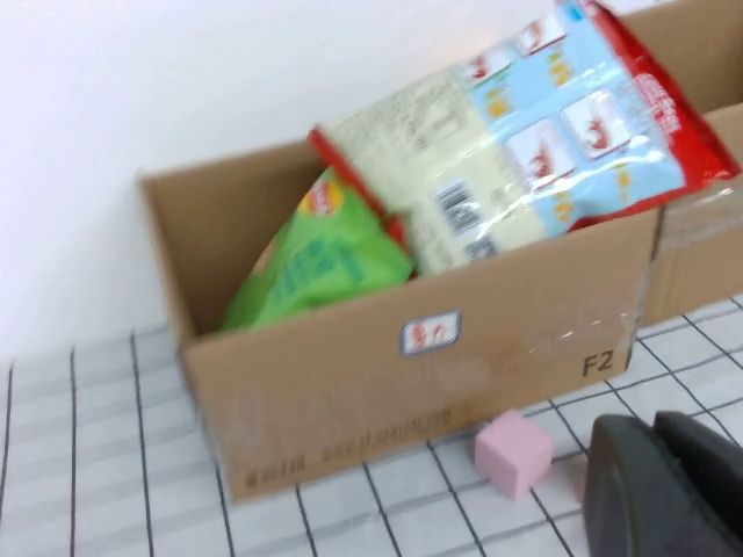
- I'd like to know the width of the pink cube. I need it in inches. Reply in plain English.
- A grasp on the pink cube requires a jaw opening of about 1.9 in.
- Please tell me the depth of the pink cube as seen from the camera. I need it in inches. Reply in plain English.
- Along the camera's viewing axis, the pink cube is 17.5 in out.
